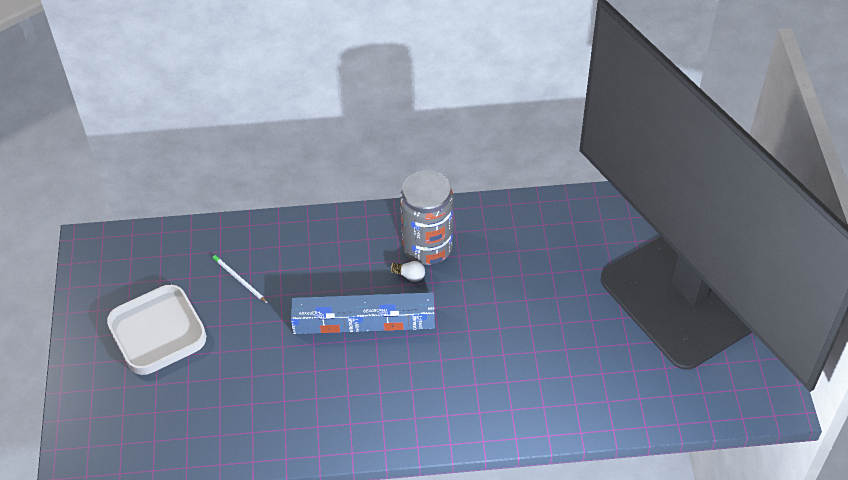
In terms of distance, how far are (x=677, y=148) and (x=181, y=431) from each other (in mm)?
836

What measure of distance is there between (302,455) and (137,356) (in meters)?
0.31

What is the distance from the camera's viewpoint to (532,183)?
2.75 m

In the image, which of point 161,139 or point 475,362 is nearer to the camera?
point 475,362

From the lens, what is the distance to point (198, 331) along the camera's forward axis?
2.06 metres

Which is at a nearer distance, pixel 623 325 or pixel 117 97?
pixel 623 325

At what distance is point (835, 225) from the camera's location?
5.348 feet

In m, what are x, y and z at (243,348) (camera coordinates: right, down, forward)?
(-0.280, 0.168, 2.044)

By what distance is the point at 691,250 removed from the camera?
1968 millimetres

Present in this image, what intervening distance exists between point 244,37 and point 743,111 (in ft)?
5.09

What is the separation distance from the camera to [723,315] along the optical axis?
205.4 centimetres

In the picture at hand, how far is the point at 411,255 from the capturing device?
2.12 m

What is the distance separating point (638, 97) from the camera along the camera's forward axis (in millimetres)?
1896

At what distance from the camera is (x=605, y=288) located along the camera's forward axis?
6.873ft

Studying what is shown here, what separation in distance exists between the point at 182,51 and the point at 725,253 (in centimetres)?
104.3

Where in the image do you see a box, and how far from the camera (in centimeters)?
(363,313), 202.6 centimeters

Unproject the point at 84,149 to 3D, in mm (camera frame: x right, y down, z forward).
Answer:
(-863, -230, 3349)

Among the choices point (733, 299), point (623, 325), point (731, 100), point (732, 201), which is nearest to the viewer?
point (732, 201)

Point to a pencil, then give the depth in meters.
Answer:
[239, 278], 2.114 meters
